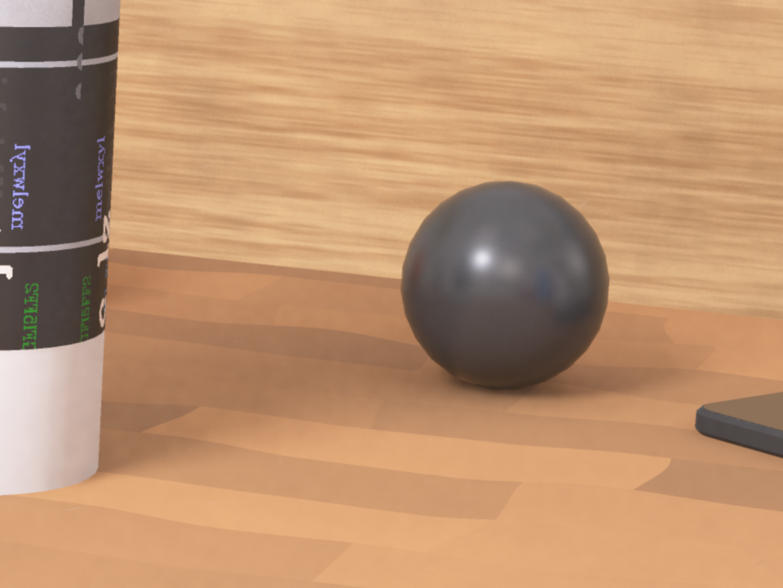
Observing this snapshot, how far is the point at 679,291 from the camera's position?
1371 millimetres

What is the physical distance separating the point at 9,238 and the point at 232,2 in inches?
20.10

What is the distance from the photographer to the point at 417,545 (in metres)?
0.889

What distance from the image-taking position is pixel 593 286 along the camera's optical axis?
105.9cm

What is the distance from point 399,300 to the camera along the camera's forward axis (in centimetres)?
121.9

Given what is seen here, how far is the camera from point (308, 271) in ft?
4.142

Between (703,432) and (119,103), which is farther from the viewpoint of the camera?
(119,103)

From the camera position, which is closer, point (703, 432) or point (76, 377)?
point (76, 377)

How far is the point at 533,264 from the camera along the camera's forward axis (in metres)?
1.047

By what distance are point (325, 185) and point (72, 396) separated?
48.8 centimetres

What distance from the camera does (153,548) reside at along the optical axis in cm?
86.9

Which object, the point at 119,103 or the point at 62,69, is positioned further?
the point at 119,103

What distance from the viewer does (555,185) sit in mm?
1377

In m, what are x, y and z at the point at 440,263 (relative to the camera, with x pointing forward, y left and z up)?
(1.054, -0.015, 0.010)

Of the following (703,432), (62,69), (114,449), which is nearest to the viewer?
(62,69)

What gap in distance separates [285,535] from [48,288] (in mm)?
93

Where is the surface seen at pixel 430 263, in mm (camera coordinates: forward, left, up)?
(1057, -12, 10)

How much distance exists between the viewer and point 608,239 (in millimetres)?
1375

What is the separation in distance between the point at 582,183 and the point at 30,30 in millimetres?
515

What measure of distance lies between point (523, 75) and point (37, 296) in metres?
0.498

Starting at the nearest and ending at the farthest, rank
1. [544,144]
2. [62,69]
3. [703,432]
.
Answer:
[62,69] < [703,432] < [544,144]

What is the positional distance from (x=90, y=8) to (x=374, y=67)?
19.33 inches

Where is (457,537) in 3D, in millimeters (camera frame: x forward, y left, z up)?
(898, -18, -65)
